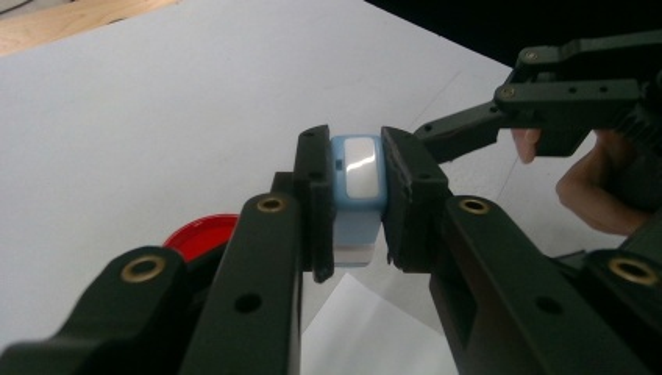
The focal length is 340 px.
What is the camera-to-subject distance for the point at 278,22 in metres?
0.38

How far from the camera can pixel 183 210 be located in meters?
0.21

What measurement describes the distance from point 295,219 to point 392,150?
0.133ft

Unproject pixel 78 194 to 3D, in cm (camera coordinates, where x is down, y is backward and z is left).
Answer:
(0.4, -21.0, 15.8)

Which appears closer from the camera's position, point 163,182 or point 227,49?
point 163,182

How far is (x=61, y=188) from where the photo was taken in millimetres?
210

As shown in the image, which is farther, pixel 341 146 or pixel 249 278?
pixel 341 146

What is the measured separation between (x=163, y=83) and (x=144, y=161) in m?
0.09

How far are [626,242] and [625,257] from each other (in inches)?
2.63

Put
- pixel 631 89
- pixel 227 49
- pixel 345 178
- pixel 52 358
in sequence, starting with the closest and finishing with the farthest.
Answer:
pixel 52 358 < pixel 345 178 < pixel 631 89 < pixel 227 49

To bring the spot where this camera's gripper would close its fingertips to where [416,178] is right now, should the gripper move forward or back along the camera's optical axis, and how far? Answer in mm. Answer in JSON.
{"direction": "back", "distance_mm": 25}

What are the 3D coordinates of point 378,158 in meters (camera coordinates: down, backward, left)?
(-0.009, -0.106, -0.015)

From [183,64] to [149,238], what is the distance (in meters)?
0.18

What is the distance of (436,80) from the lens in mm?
360

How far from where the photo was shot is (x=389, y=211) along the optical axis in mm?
99

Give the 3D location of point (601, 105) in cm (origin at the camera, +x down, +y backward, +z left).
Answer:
(-3.2, -13.1, -10.5)

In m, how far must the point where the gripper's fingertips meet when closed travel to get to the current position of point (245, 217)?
0.04

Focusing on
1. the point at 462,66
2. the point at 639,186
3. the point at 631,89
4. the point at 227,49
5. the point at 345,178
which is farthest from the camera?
the point at 462,66

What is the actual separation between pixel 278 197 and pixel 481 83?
0.36m

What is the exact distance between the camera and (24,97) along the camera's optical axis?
0.25m

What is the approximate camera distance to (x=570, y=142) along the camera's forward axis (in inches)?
6.38

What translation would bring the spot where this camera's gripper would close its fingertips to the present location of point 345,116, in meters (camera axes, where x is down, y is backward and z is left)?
(-0.058, -0.190, -0.008)

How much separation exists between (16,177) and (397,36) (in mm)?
382

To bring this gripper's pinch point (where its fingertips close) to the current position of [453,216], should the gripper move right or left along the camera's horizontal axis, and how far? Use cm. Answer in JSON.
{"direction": "right", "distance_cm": 2.2}

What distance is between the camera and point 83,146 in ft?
0.76

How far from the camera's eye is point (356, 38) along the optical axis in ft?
1.28

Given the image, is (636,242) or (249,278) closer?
(249,278)
